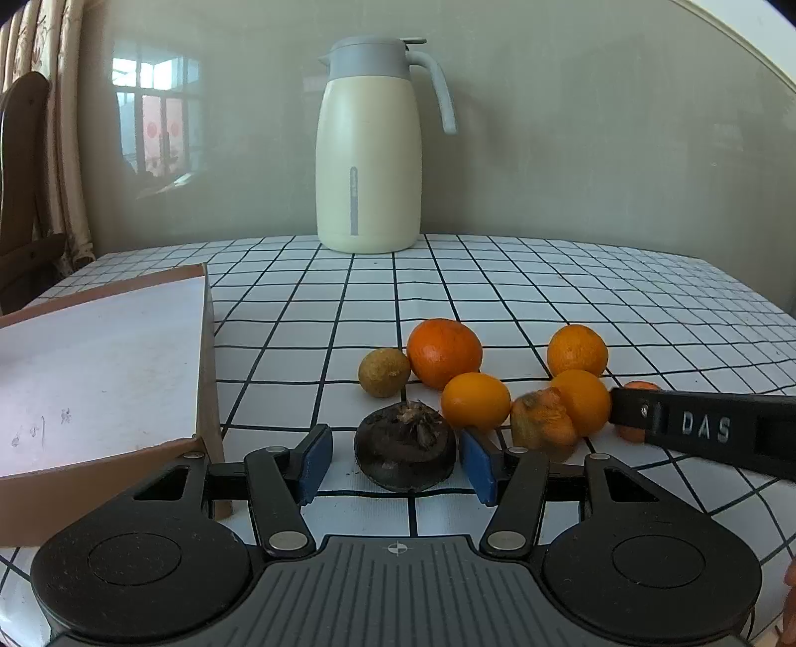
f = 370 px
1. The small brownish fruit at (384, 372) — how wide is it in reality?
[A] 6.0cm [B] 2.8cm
B
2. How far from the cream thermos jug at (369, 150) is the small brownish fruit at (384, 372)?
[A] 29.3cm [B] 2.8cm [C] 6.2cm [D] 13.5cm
A
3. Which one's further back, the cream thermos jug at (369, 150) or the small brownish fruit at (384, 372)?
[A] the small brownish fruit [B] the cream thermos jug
B
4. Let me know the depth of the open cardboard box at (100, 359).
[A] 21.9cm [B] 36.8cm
A
